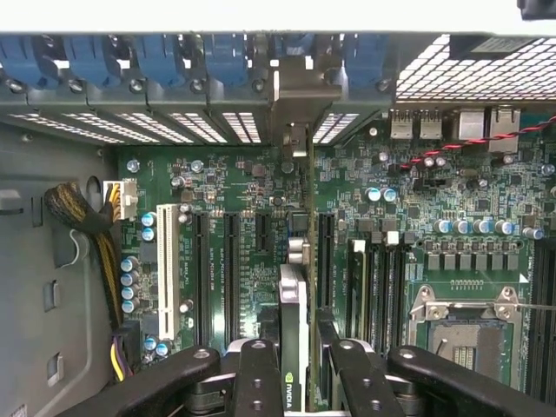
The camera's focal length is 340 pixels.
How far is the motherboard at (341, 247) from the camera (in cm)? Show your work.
Actual size ~ 27.6 cm
Edge pixels: (122, 233), (533, 260)
Size in pixels = sqrt((533 - 122)**2 + (260 - 233)**2) = 412 px
Depth = focal length * actual size / size in pixels = 340 * 27.6 / 412 = 22.8 cm
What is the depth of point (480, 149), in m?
0.199
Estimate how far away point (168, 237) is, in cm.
21.4
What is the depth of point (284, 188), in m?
0.224
